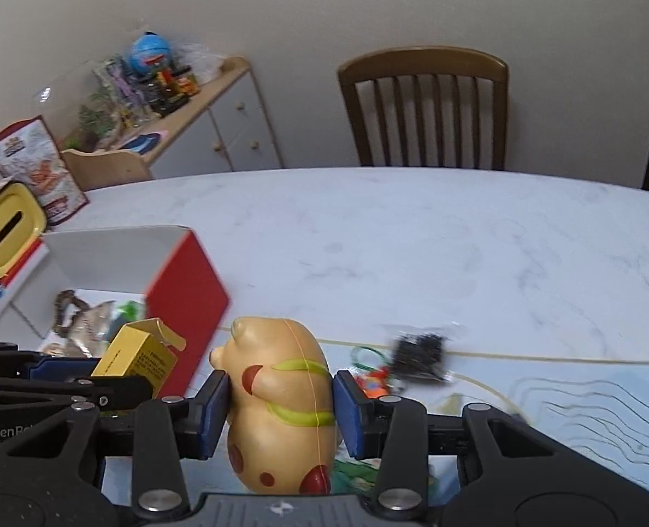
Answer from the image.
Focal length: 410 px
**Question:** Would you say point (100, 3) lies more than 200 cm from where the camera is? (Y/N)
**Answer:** N.

